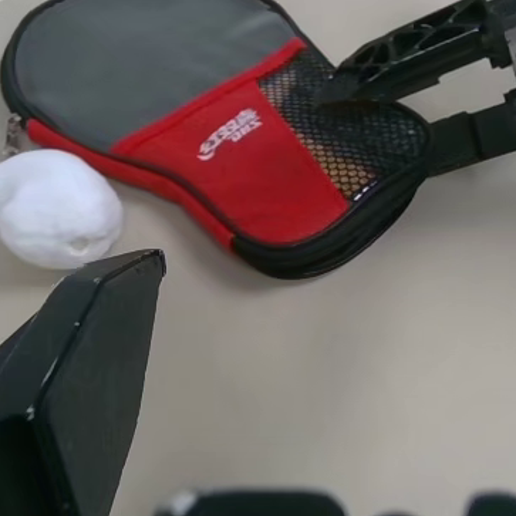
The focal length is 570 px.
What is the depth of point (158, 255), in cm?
10.3
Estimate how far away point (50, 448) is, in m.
0.06
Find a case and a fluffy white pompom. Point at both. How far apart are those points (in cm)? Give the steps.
Case: pixel (211, 140), depth ≈ 28.4 cm
Fluffy white pompom: pixel (47, 209), depth ≈ 24.1 cm
Difference across the image ≈ 7.3 cm
Depth difference = 28.4 - 24.1 = 4.3 cm
Distance = √(difference across the image² + depth difference²) = √(7.3² + 4.3²) = 8.5 cm
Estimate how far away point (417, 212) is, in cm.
28.1
